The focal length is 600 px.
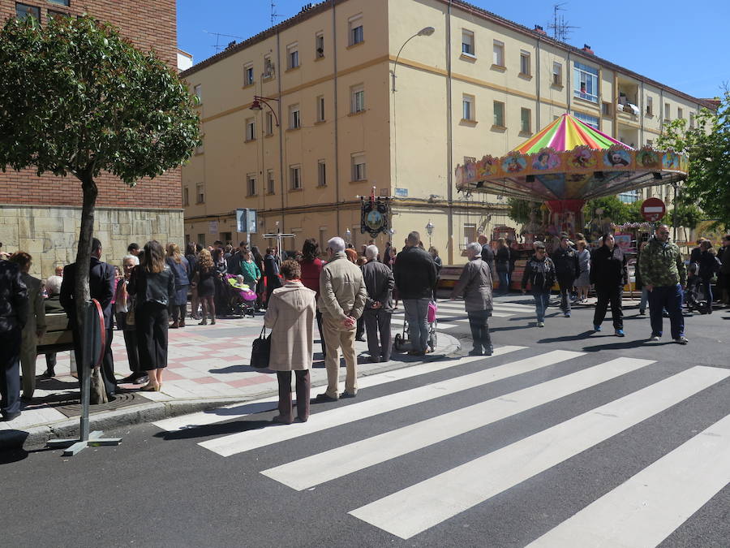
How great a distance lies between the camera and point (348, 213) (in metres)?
28.9

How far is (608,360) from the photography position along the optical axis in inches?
325

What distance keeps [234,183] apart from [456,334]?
27.4 meters

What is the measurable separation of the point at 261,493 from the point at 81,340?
3077 millimetres

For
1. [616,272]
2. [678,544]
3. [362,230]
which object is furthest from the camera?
[362,230]

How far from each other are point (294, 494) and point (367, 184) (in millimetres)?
24611

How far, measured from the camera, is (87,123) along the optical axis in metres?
5.38

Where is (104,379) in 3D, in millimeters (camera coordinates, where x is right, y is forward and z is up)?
(-2723, 6262, -1101)

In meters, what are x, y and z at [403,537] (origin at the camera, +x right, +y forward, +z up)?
(0.21, 3.31, -1.46)

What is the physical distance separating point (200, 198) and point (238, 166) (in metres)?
4.66

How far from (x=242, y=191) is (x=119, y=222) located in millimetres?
21020

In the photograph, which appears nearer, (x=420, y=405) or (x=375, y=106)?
(x=420, y=405)

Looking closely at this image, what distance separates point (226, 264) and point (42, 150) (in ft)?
35.5

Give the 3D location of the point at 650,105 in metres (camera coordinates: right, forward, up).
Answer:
(21.12, 44.28, 12.46)

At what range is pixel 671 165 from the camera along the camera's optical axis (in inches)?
819

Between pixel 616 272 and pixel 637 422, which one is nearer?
pixel 637 422

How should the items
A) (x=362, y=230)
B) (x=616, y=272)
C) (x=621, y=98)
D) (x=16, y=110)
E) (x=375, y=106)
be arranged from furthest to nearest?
(x=621, y=98), (x=375, y=106), (x=362, y=230), (x=616, y=272), (x=16, y=110)

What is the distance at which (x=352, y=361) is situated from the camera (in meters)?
6.59

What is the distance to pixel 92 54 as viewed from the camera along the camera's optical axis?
17.6 feet

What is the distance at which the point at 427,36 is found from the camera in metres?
27.7

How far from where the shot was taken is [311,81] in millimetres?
30453

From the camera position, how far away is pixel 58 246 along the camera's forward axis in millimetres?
13969

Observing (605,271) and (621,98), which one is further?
(621,98)
